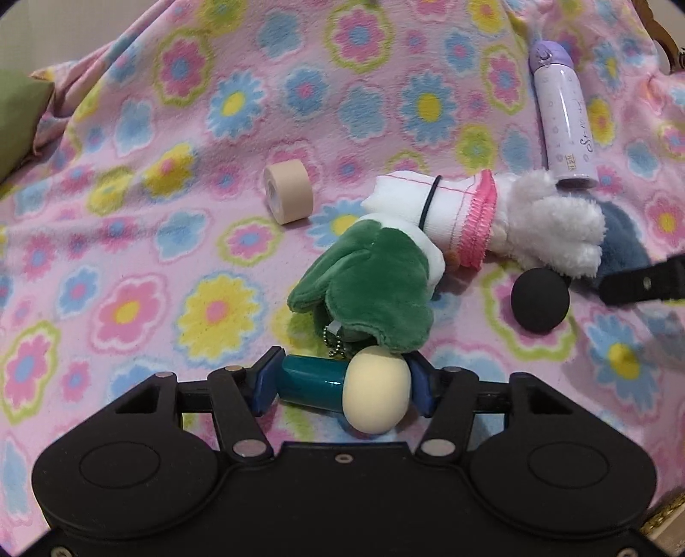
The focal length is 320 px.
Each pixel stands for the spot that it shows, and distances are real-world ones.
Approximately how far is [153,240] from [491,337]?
10.22 inches

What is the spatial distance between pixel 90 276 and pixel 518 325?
0.312 meters

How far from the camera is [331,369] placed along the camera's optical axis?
128 millimetres

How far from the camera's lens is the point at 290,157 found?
0.278 metres

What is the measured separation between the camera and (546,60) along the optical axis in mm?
259

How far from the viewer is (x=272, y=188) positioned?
235 millimetres

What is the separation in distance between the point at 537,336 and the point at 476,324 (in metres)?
0.041

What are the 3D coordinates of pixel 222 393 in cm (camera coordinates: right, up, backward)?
(-3.5, -3.3, -8.3)

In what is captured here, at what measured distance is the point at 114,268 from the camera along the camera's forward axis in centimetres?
20.5

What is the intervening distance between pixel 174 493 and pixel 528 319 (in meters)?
0.188

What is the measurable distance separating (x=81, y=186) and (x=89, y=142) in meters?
0.065

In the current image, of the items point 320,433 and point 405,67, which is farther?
point 405,67

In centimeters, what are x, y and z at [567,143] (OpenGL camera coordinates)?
(24.4, 14.9, -26.5)

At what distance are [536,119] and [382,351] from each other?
13.71 inches

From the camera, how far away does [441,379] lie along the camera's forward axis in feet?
0.345

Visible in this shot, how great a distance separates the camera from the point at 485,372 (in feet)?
0.501

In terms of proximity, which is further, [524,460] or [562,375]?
[562,375]

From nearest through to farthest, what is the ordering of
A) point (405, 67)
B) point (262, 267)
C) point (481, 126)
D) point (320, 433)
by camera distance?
point (320, 433) → point (262, 267) → point (405, 67) → point (481, 126)

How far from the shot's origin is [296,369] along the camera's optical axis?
0.130 m

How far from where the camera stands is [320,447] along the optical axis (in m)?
0.061

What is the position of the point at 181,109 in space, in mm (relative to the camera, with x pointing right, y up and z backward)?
(-163, 169, -255)

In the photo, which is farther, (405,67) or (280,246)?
(405,67)

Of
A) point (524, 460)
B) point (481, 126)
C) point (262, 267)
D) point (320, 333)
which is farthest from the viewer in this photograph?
point (481, 126)
